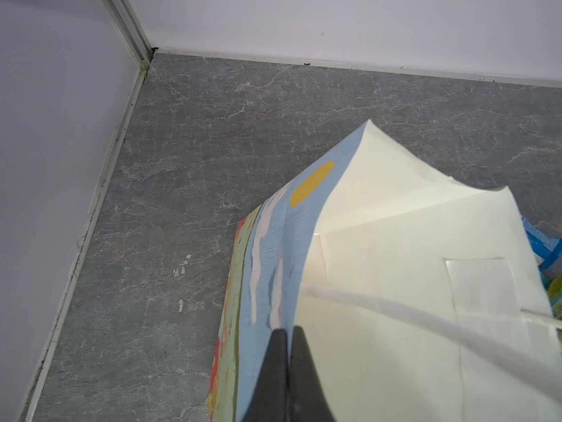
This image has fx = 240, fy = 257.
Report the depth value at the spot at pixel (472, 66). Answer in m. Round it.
Roughly 0.51 metres.
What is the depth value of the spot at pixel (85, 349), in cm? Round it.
Roughly 34 centimetres.
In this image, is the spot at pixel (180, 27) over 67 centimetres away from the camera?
No.
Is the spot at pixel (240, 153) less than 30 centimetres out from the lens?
No.
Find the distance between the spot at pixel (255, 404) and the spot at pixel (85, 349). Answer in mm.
Roughly 414 millimetres.
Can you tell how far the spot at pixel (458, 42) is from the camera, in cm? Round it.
Roughly 47 centimetres.
